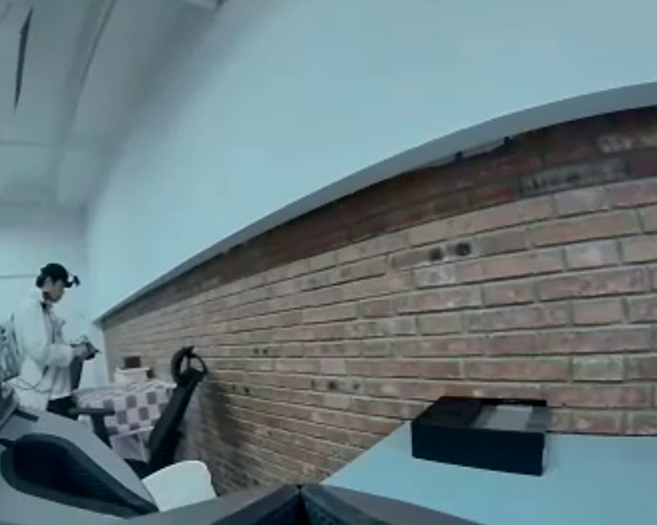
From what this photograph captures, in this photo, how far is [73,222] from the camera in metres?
3.597

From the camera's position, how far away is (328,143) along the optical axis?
0.860 meters

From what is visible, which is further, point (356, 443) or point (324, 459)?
point (324, 459)

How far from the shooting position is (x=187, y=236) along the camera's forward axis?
138.9 cm

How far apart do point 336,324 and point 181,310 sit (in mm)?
1187

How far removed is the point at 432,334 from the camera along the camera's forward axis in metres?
0.759

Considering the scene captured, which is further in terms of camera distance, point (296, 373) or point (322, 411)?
point (296, 373)

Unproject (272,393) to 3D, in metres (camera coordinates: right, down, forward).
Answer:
(-0.226, 0.525, 1.132)

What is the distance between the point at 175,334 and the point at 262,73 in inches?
60.31

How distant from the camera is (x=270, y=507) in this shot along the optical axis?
0.245 ft

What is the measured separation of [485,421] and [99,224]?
3.802m

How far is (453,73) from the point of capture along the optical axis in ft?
2.121

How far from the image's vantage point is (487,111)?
59.7 cm

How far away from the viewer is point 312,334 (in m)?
1.018

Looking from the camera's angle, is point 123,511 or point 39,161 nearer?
point 123,511

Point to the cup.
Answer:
(179, 481)

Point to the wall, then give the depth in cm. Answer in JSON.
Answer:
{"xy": [97, 280], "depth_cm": 293.5}

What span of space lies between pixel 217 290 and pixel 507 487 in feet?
4.506

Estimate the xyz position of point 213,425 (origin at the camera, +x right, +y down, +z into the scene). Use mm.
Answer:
(-629, 877, 1423)
